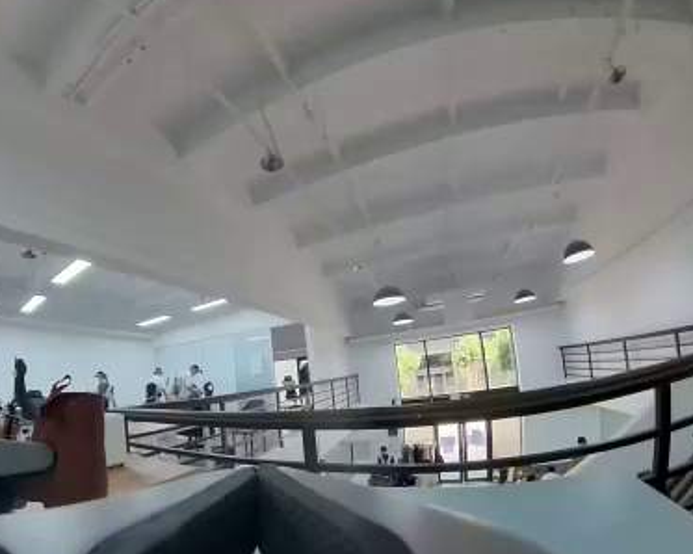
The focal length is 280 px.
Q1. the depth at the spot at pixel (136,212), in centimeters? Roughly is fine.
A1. approx. 204 centimeters

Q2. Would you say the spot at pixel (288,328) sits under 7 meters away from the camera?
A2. yes

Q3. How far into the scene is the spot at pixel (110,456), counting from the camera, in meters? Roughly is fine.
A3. approx. 0.86 meters

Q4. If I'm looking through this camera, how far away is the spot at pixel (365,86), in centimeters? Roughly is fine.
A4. approx. 273 centimeters

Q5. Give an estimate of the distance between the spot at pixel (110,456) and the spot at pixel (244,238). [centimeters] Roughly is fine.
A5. approx. 312 centimeters

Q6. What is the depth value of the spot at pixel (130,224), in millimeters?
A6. approx. 1961 millimeters

